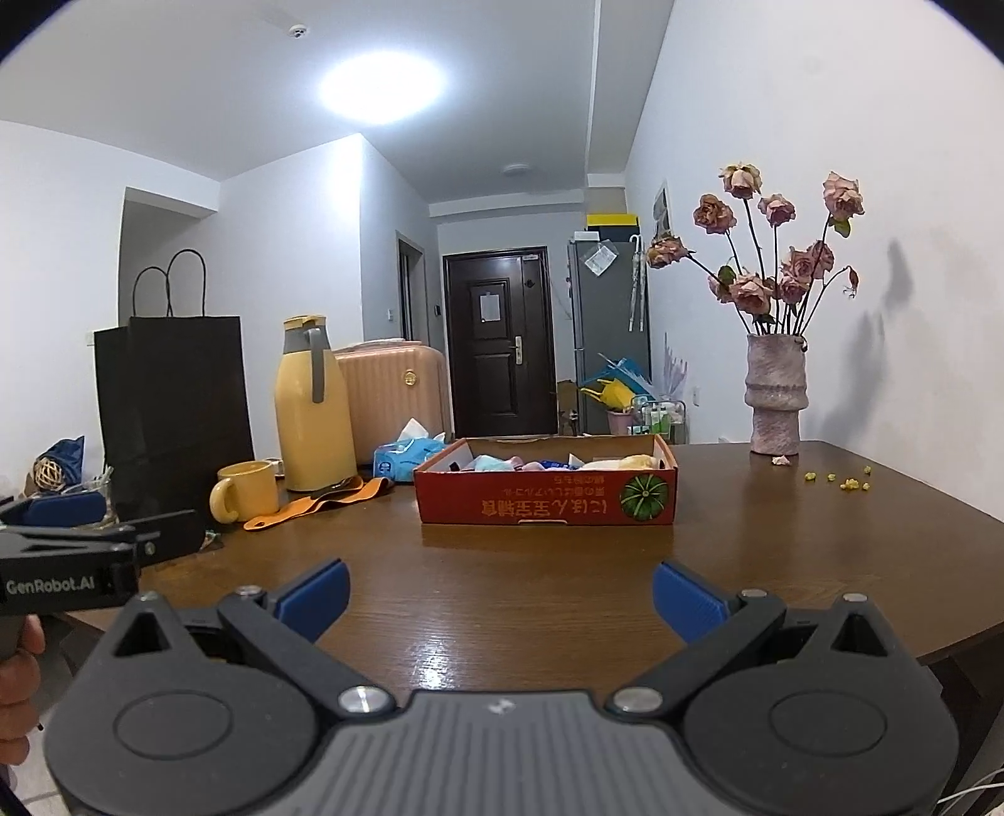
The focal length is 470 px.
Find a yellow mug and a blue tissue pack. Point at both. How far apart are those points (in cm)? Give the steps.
Yellow mug: at (245, 491), depth ≈ 61.9 cm
Blue tissue pack: at (395, 460), depth ≈ 78.9 cm
Gap across the image ≈ 20.4 cm
Depth gap = 78.9 - 61.9 = 17.0 cm
Distance = √(gap across the image² + depth gap²) = √(20.4² + 17.0²) = 26.6 cm
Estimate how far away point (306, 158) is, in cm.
276.0
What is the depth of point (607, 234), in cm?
316.2
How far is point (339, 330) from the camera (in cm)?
299.8
